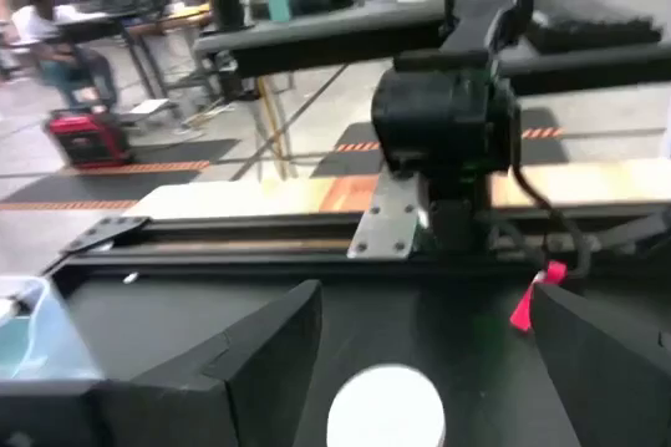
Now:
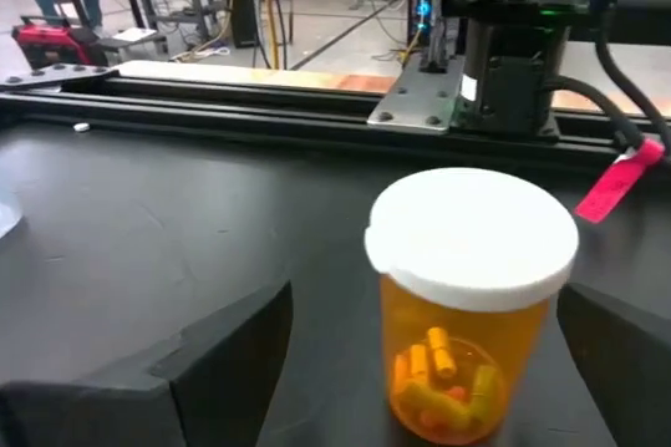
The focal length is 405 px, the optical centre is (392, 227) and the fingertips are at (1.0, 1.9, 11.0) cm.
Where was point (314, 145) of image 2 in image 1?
[309, 273]
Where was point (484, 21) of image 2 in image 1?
[423, 173]
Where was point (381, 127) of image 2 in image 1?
[358, 259]
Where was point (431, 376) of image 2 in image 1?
out of view
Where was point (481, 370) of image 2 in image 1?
out of view
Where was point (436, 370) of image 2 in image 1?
out of view
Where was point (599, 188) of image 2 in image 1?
[524, 303]
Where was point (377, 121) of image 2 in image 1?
[355, 253]
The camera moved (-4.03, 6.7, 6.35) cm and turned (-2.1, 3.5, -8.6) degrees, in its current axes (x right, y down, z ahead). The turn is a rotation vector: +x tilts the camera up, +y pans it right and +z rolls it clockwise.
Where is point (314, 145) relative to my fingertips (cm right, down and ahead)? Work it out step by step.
In image 1: (309, 273)
Lens distortion: small
With the camera's turn undone = (309, 273) rotated by (2.1, -3.5, 8.6) degrees = (278, 244)
Parallax in y = 244 - 145 = 99 px
Pixels from centre = 244 - 227 = 17 px
Depth = (focal length · move down - pixels from centre · move ahead) / parallax = (405 · 6.7 - 17 · 6.35) / 99 = (2713.5 - 107.95) / 99 = 2605.55 / 99 = 26.3 cm
Right of the camera = (x - centre x) · depth / focal length = (314 - 392) · 26.3 / 405 = -5.1 cm
Down from the camera = (y - centre y) · depth / focal length = (145 - 227) · 26.3 / 405 = -5.3 cm
From the fingertips = (right, down, depth) - fingertips = (-5.1, -5.3, 26.3) - (1.0, 1.9, 11.0) = (-6.1, -7.2, 15.3) cm
Would closing now pinch that exact spot? no
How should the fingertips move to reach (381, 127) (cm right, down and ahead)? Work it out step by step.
In image 1: (358, 259)
Lens distortion: small
With the camera's turn undone = (358, 259) rotated by (2.1, -3.5, 8.6) degrees = (330, 237)
Parallax in y = 237 - 127 = 110 px
Pixels from centre = 237 - 227 = 10 px
Depth = (focal length · move down - pixels from centre · move ahead) / parallax = (405 · 6.7 - 10 · 6.35) / 110 = (2713.5 - 63.5) / 110 = 2650 / 110 = 24.1 cm
Right of the camera = (x - centre x) · depth / focal length = (381 - 392) · 24.1 / 405 = -0.7 cm
Down from the camera = (y - centre y) · depth / focal length = (127 - 227) · 24.1 / 405 = -6.0 cm
From the fingertips = (right, down, depth) - fingertips = (-0.7, -6.0, 24.1) - (1.0, 1.9, 11.0) = (-1.7, -7.9, 13.1) cm
Would closing now pinch that exact spot? no
